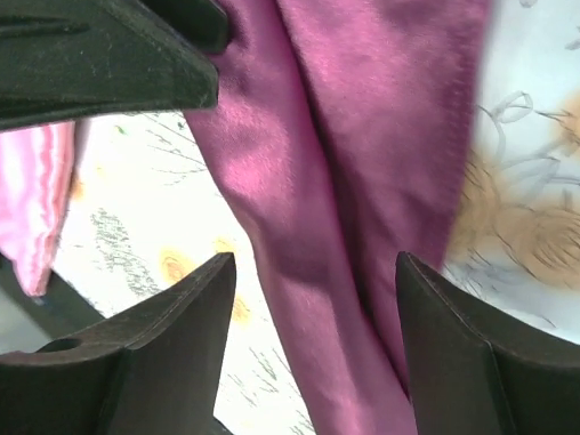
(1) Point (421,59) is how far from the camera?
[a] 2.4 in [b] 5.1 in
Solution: b
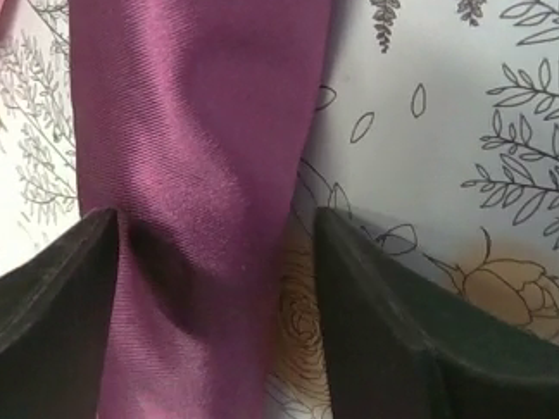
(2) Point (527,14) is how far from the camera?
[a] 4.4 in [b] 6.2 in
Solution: a
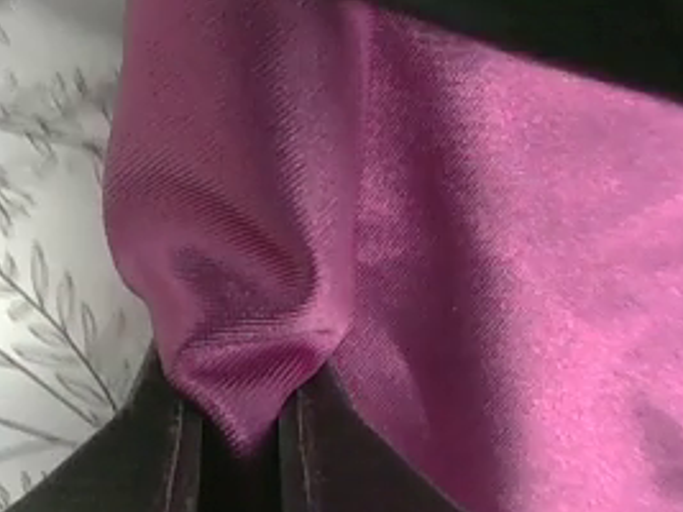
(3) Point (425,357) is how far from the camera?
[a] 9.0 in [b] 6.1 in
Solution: b
